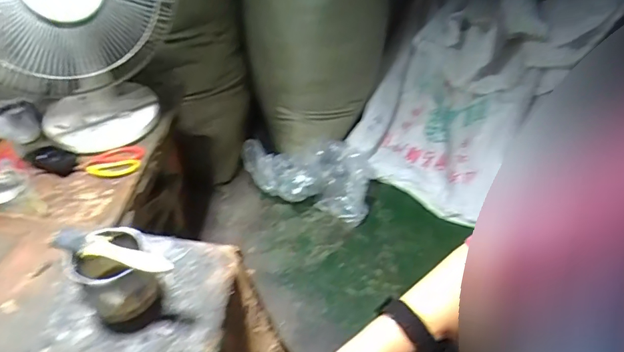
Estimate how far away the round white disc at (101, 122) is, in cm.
98.7
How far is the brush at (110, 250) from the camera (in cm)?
51.8
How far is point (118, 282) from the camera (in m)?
0.503
